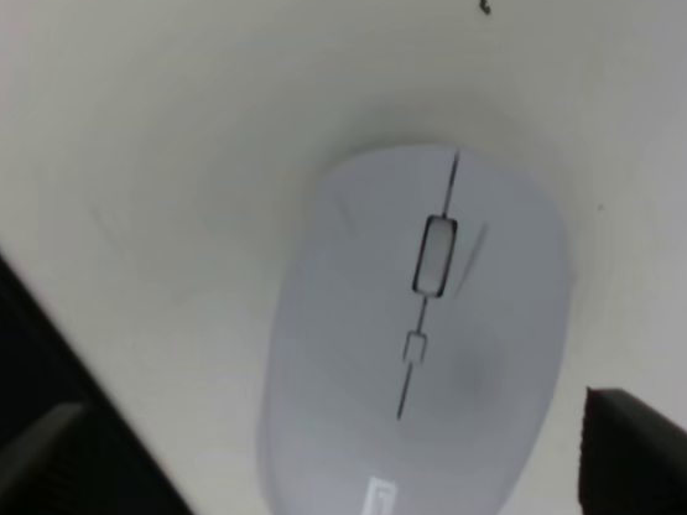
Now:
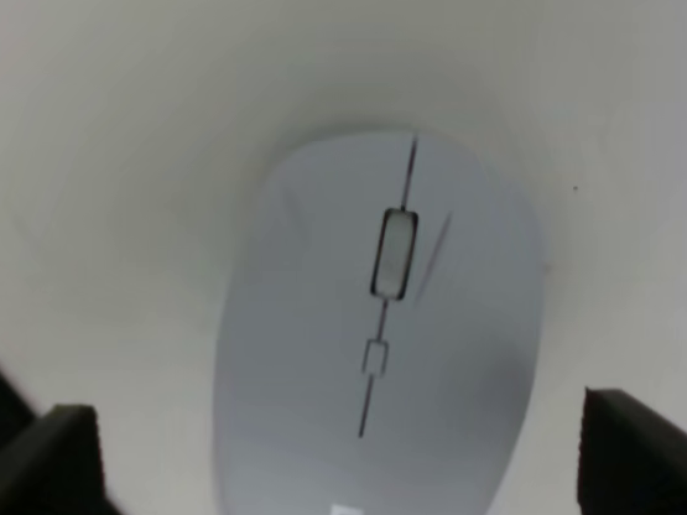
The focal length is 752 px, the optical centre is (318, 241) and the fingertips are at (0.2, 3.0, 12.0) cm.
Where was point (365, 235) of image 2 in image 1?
[408, 238]
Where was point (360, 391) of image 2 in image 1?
[399, 377]
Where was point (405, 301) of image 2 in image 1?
[443, 299]
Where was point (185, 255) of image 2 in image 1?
[242, 251]
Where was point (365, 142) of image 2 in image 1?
[411, 155]
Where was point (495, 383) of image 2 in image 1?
[520, 379]
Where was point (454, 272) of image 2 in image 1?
[488, 276]
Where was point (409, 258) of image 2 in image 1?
[448, 260]
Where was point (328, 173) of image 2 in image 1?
[376, 181]
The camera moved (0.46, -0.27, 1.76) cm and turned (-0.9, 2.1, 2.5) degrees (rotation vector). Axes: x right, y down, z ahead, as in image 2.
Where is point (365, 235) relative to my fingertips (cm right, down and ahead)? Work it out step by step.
Same point in image 1: (408, 238)
Lens distortion: small
Corrected for the turn = (408, 238) rotated by (0.9, -2.1, -2.5) degrees = (380, 223)
Disparity in x = 380 - 365 = 15 px
Pixels from centre = 380 - 318 = 62 px
Depth = (focal length × move right - pixels from centre × move ahead) / disparity = (752 × 0.46 - 62 × 1.76) / 15 = (345.92 - 109.12) / 15 = 236.8 / 15 = 15.8 cm
Right of the camera = (x - centre x) × depth / focal length = (365 - 318) × 15.8 / 752 = 1.0 cm
Down from the camera = (y - centre y) × depth / focal length = (235 - 241) × 15.8 / 752 = -0.1 cm
Offset = (right, down, depth) - fingertips = (1.0, -0.1, 15.8) - (0.2, 3.0, 12.0) = (0.8, -3.1, 3.8) cm
If I closed now, would that point be between the fingertips? no
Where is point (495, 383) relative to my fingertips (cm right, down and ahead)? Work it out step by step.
Same point in image 1: (520, 379)
Lens distortion: small
Corrected for the turn = (520, 379) rotated by (0.9, -2.1, -2.5) degrees = (496, 357)
Disparity in y = 357 - 383 = -26 px
Pixels from centre = 357 - 241 = 116 px
Depth = (focal length × move down - pixels from centre × move ahead) / disparity = (752 × (-0.27) - 116 × 1.76) / (-26) = (-203.04 - 204.16) / (-26) = -407.2 / (-26) = 15.7 cm
Right of the camera = (x - centre x) × depth / focal length = (495 - 318) × 15.7 / 752 = 3.7 cm
Down from the camera = (y - centre y) × depth / focal length = (383 - 241) × 15.7 / 752 = 3.0 cm
Offset = (right, down, depth) - fingertips = (3.7, 3.0, 15.7) - (0.2, 3.0, 12.0) = (3.5, 0.0, 3.7) cm
If I closed now, would that point be between the fingertips? no
